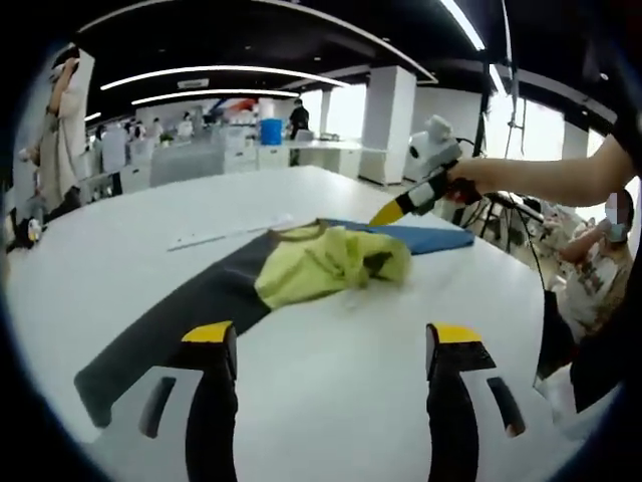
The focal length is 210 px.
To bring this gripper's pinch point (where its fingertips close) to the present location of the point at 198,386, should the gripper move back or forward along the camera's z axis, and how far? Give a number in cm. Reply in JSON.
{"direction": "back", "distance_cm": 7.3}

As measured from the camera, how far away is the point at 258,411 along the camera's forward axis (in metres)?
0.139

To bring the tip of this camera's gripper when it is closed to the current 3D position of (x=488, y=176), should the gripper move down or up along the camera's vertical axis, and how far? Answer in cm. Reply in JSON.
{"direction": "up", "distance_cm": 13.8}

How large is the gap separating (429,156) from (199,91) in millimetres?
6749

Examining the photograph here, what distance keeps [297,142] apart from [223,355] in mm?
3444

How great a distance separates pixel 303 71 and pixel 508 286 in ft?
20.365

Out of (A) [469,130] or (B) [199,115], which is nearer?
(A) [469,130]

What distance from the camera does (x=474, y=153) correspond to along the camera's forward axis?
24.76 inches

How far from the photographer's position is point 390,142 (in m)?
3.809

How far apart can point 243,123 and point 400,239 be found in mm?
6193

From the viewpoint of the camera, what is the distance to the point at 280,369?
18.6 cm

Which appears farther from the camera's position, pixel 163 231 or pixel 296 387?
pixel 163 231

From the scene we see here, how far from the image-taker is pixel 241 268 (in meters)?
0.322

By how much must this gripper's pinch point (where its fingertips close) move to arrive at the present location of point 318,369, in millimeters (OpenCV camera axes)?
(-9, 88, 68)

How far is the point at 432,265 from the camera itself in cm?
38.5

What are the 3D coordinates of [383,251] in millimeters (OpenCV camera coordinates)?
(80, 22, 308)

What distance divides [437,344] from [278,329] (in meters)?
0.198

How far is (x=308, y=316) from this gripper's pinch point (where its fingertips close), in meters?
0.143

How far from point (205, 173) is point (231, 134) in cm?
144.7

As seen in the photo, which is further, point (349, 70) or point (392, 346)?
point (349, 70)

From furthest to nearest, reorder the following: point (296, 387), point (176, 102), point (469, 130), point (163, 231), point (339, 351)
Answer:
1. point (176, 102)
2. point (469, 130)
3. point (163, 231)
4. point (339, 351)
5. point (296, 387)

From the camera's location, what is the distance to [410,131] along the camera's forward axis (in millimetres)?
4412

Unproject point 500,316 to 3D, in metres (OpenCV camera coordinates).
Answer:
(0.291, 0.137, 0.256)

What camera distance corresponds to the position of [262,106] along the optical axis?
5332 millimetres

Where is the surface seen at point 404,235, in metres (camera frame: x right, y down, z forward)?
(0.181, -0.003, 0.492)

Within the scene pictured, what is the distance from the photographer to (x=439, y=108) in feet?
12.317

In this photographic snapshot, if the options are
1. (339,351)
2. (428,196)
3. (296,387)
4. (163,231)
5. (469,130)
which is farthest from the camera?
(469,130)
